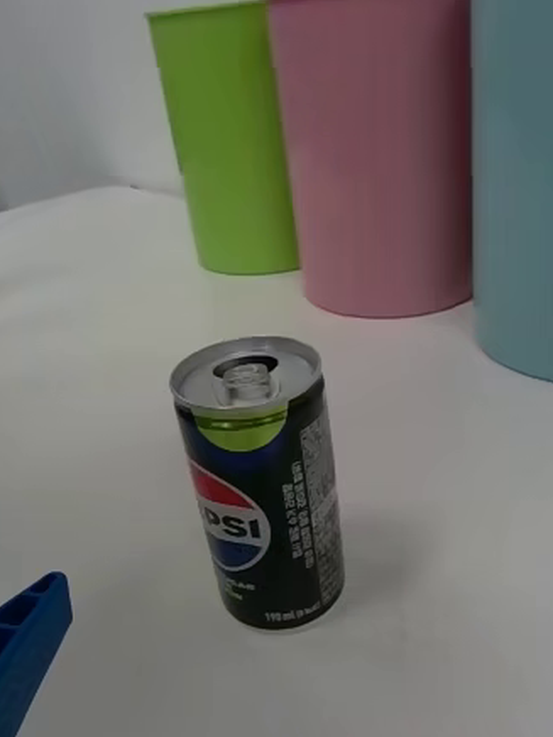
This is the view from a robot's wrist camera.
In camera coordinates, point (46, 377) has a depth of 47.9 cm.
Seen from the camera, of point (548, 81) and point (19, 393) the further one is point (19, 393).
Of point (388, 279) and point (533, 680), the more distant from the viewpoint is point (388, 279).
